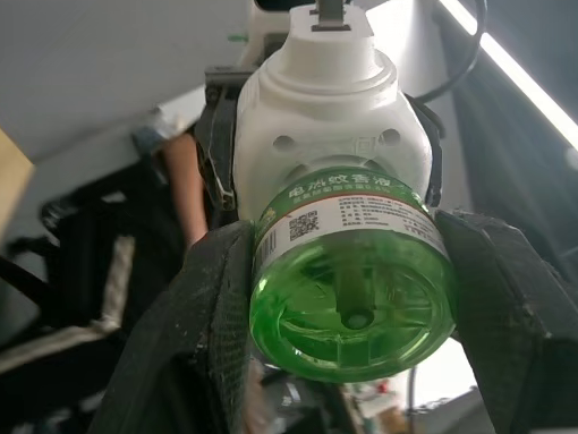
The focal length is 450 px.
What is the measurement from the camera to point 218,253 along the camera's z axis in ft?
0.278

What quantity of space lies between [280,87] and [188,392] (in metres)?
0.072

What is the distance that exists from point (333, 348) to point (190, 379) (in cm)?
3.9

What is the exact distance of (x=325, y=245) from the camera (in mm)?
78

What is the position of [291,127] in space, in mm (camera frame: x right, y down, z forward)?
(1, -21, 106)

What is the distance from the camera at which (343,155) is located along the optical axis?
0.112 m

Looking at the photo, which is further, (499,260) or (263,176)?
(263,176)

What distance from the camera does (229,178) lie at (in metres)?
0.130

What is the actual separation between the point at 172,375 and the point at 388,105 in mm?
77

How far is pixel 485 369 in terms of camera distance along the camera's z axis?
0.077 meters

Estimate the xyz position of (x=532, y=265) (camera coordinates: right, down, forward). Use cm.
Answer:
(3.9, 0.8, 7.0)

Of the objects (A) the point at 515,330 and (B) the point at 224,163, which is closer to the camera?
(A) the point at 515,330

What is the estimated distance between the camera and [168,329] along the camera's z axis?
0.067 m

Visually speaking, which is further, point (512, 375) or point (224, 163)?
point (224, 163)

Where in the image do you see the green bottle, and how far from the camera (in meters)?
[350, 287], 0.082 meters

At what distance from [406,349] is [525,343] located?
0.115 feet

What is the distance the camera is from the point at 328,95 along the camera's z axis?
0.103 meters

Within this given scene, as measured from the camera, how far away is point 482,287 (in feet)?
0.248
